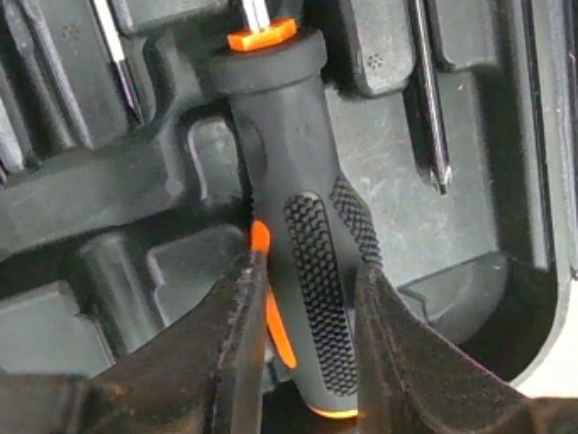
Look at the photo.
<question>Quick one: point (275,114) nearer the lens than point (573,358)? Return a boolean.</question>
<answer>true</answer>
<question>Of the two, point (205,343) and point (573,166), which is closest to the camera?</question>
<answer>point (205,343)</answer>
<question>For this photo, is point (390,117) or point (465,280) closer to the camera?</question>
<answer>point (390,117)</answer>
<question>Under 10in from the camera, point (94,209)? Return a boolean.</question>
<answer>true</answer>
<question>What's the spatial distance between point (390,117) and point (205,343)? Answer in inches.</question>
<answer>3</answer>
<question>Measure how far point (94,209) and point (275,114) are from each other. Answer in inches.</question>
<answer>2</answer>
